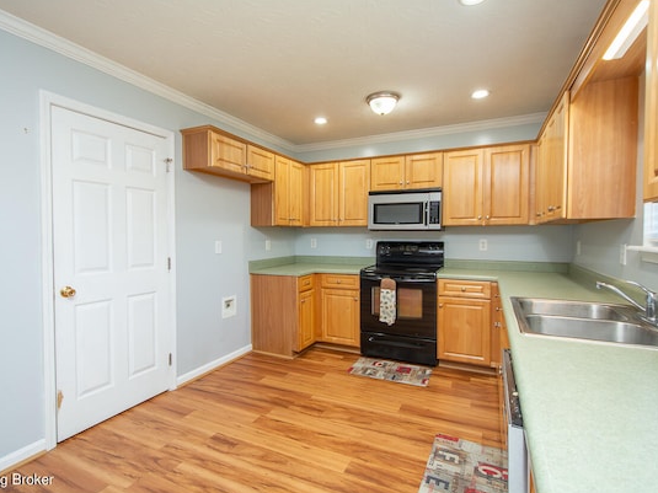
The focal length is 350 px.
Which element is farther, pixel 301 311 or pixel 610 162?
pixel 301 311

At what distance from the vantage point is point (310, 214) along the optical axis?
13.9ft

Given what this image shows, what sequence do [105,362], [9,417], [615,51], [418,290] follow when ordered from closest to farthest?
[615,51] → [9,417] → [105,362] → [418,290]

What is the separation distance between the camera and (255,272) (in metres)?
3.74

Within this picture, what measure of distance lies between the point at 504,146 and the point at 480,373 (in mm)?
2143

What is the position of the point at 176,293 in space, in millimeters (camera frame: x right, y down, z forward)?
(-1285, 390, 2857)

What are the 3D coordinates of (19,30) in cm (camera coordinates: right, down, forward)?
(-171, -119, 180)

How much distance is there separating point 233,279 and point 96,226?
147cm

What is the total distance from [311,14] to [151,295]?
7.36ft

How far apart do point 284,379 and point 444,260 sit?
84.2 inches

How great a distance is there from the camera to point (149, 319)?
265 cm

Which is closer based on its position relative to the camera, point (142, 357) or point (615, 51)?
point (615, 51)

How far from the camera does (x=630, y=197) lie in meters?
1.96

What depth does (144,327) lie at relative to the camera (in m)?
2.62

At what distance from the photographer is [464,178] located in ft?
11.7

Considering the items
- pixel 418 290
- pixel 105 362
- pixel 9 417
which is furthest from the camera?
pixel 418 290

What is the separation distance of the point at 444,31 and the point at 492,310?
2.30 metres

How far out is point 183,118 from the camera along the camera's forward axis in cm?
288

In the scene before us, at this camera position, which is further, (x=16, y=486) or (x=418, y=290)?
(x=418, y=290)

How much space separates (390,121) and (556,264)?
2.18 m

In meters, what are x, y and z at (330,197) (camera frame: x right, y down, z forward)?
(0.00, -0.58, 4.11)

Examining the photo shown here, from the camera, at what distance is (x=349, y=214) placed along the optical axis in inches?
158

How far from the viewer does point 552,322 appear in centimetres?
186
